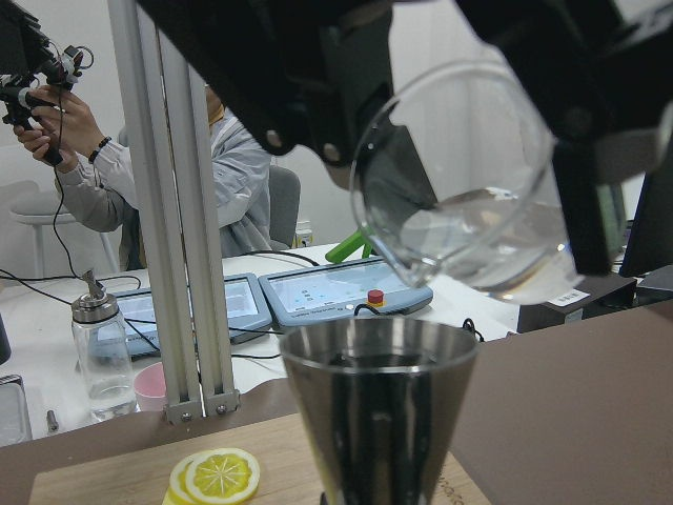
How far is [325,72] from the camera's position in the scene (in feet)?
0.400

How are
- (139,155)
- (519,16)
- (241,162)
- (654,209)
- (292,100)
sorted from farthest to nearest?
1. (241,162)
2. (654,209)
3. (139,155)
4. (292,100)
5. (519,16)

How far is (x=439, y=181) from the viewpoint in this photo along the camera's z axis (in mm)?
147

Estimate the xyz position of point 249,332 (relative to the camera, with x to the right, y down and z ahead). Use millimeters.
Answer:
(-144, 128, 805)

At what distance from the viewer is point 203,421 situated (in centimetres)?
47.2

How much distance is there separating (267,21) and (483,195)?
0.250 ft

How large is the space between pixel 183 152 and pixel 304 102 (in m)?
0.283

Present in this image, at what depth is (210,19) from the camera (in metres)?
0.130

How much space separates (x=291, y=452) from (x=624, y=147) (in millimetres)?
380

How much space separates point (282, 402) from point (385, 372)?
416 millimetres

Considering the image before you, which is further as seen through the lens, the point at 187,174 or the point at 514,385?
the point at 514,385

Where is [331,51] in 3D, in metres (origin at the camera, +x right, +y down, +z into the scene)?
(-0.001, -0.050, 0.121)

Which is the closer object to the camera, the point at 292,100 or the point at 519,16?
the point at 519,16

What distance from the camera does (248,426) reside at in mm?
450

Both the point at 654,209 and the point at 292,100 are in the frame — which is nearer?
the point at 292,100

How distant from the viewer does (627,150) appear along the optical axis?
10.7 centimetres

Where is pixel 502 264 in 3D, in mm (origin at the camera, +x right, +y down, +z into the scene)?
(48, 3, 143)

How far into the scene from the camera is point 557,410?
0.490 meters

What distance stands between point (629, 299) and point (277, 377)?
0.649 m

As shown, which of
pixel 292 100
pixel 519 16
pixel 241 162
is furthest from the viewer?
pixel 241 162

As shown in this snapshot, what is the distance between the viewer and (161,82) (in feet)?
1.226

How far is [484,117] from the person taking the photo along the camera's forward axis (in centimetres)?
13.7

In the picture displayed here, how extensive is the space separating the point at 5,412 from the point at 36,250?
4.718 feet
